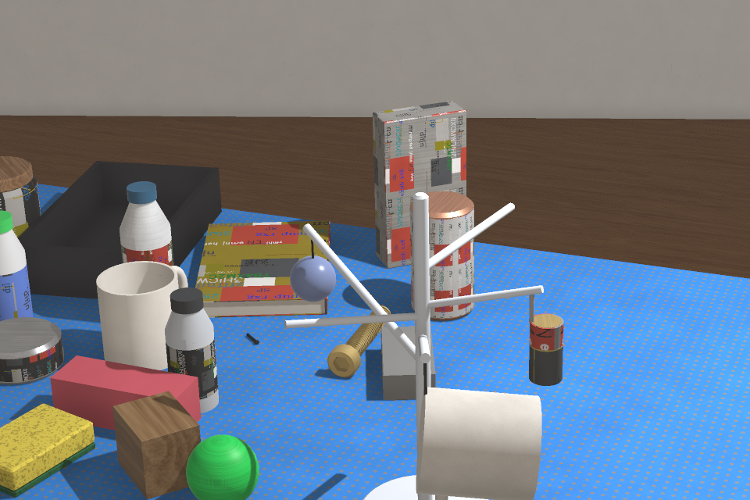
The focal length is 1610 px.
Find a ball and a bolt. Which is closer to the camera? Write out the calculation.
Ball: pixel (312, 278), depth: about 136.5 cm
Bolt: pixel (354, 348), depth: about 156.6 cm
Depths: 136.5 < 156.6
Closer: ball
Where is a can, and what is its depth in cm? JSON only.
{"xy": [458, 266], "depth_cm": 165.1}
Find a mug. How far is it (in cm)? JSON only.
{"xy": [137, 313], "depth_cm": 156.2}
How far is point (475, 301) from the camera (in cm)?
123.6
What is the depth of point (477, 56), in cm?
443.0
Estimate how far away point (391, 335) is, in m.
1.589
